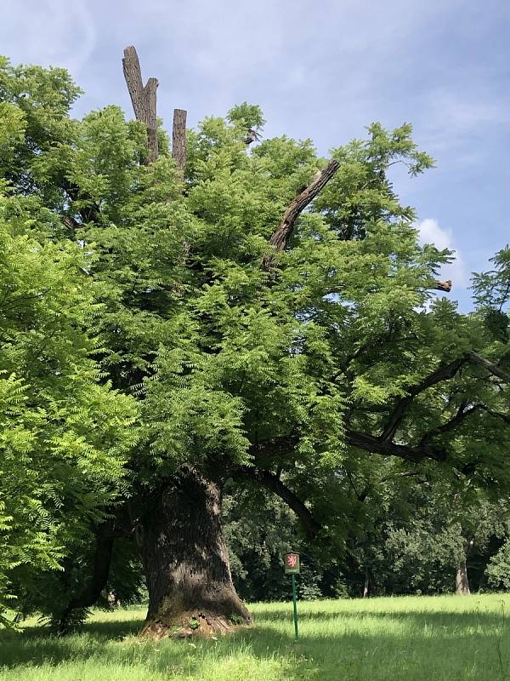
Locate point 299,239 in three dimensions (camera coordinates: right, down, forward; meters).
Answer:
(1.28, -2.88, 18.78)

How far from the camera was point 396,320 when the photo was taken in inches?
604

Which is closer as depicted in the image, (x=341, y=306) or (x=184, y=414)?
(x=184, y=414)

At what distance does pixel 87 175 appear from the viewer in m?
17.0

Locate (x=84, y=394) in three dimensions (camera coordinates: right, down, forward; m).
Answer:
(-2.89, 0.92, 11.14)

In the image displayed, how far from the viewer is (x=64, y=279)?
11.2 meters

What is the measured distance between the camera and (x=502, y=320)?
12.8m

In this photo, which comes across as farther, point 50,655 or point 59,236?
point 59,236

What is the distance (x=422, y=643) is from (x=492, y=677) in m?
3.81

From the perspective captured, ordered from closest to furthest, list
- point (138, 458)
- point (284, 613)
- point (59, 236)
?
point (138, 458), point (59, 236), point (284, 613)

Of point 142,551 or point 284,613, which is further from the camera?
point 284,613

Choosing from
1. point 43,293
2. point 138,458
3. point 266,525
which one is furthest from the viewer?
point 266,525

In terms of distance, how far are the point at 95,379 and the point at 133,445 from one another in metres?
1.44

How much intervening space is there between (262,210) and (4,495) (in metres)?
11.3

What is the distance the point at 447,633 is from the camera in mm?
13633

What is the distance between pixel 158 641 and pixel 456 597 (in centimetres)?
2431

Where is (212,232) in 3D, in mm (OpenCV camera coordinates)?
(-1072, -2740, 16719)

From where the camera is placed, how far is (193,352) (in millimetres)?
14258

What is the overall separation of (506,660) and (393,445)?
8.08 meters

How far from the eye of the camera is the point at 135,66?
2062cm

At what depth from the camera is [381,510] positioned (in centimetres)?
4478

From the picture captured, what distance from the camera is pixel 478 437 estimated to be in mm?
17297

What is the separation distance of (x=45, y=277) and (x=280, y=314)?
240 inches
